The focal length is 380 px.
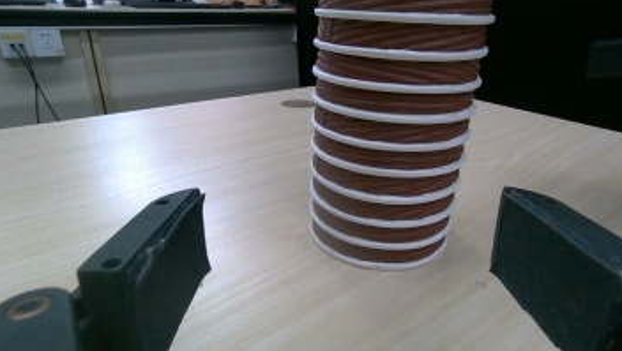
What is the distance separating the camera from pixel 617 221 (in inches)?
10.42

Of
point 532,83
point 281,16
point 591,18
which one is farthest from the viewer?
point 281,16

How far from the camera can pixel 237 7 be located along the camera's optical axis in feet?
5.216

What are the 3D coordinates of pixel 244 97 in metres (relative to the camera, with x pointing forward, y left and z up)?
(0.568, 0.097, 0.114)

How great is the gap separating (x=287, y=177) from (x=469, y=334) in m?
0.190

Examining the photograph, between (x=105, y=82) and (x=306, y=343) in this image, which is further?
(x=105, y=82)

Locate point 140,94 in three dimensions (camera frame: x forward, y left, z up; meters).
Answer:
(1.506, 0.667, 0.317)

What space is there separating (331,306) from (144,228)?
0.428ft

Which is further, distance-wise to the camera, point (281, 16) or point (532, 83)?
point (281, 16)

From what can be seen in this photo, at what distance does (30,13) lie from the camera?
3.988ft

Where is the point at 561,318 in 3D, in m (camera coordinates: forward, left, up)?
(0.072, -0.048, -0.028)

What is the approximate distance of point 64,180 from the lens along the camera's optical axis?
301 mm

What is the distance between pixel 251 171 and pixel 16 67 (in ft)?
4.395

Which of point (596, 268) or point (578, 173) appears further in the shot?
point (578, 173)

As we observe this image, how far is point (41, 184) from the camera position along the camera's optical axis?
0.964ft

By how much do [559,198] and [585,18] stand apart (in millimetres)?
492

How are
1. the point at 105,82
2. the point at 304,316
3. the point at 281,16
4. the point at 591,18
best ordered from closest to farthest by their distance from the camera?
1. the point at 304,316
2. the point at 591,18
3. the point at 105,82
4. the point at 281,16

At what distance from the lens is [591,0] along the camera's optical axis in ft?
2.007

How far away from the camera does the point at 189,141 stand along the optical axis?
1.283 ft

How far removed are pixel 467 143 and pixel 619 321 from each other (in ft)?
1.219

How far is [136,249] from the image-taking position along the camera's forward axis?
2.65 inches

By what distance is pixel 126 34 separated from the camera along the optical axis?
55.58 inches
